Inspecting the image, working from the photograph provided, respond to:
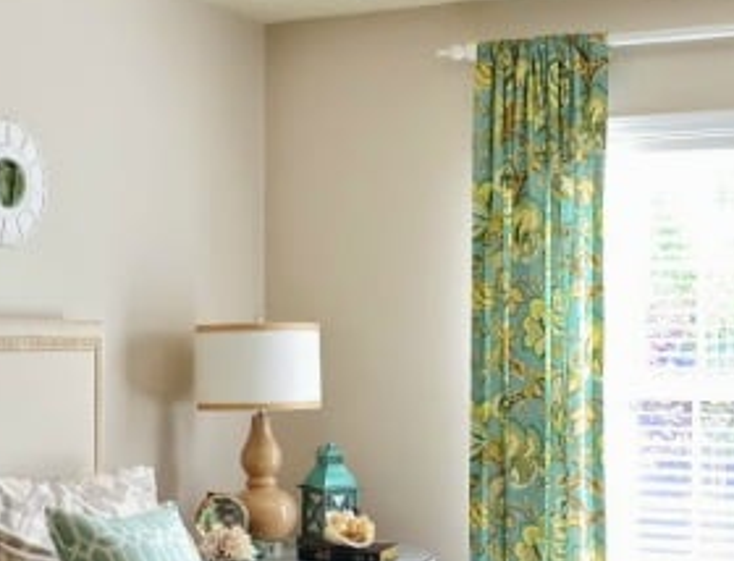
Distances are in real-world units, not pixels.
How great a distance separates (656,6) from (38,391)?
222cm

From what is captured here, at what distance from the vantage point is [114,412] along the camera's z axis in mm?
4815

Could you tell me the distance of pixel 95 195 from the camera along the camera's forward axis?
4763mm

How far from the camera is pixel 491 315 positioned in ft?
16.5

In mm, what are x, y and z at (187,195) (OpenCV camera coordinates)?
(-582, -275, 5197)

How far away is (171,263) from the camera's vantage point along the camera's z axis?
201 inches

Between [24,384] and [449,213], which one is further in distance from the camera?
[449,213]

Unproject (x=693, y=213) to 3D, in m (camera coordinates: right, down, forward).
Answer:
(0.99, -0.20, 4.97)

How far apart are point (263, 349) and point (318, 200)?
2.82ft

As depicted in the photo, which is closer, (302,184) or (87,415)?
(87,415)

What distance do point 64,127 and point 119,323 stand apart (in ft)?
2.04

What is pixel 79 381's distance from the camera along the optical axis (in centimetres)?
451

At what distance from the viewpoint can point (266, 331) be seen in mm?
4838

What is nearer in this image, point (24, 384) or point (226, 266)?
point (24, 384)

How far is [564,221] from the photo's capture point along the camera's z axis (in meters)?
4.97

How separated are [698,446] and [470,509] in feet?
2.39

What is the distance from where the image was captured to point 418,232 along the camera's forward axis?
5.33 m

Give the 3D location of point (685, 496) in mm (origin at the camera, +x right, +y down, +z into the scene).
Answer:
(979, 666, 4958)

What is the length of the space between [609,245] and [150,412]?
5.00 feet

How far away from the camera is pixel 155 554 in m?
3.67

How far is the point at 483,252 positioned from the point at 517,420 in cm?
54
